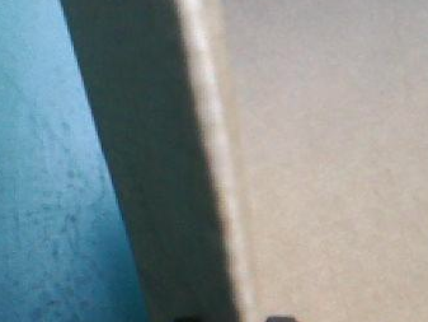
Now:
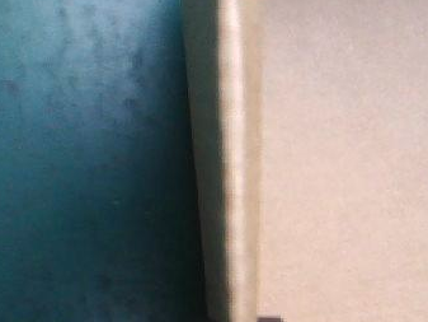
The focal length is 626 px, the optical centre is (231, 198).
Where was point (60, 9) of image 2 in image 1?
[80, 180]
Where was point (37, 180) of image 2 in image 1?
[64, 274]
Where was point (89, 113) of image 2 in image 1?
[95, 235]
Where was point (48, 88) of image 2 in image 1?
[72, 222]
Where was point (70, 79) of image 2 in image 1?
[84, 216]
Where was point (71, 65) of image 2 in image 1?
[85, 209]
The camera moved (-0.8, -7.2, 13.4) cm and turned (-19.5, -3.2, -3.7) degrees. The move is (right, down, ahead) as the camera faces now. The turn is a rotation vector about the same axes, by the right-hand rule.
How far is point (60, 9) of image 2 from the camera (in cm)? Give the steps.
Match in image 1: (80, 180)
Lens distortion: small
Corrected for the turn = (80, 180) rotated by (19.5, 3.2, 3.7) degrees = (116, -52)
Shift in y = -52 - 9 = -61 px
Pixels from centre = -52 - 198 = -250 px
Depth = (focal length * move down - pixels from centre * move ahead) / shift = (626 * (-7.2) - (-250) * 13.4) / (-61) = (-4507.2 - (-3350)) / (-61) = -1157.2 / (-61) = 19.0 cm
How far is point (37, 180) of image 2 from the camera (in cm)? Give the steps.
Match in image 1: (64, 274)
Lens distortion: small
Corrected for the turn = (64, 274) rotated by (19.5, 3.2, 3.7) degrees = (101, 49)
Shift in y = 49 - 180 = -131 px
Pixels from centre = 49 - 198 = -149 px
Depth = (focal length * move down - pixels from centre * move ahead) / shift = (626 * (-7.2) - (-149) * 13.4) / (-131) = (-4507.2 - (-1996.6)) / (-131) = -2510.6 / (-131) = 19.2 cm
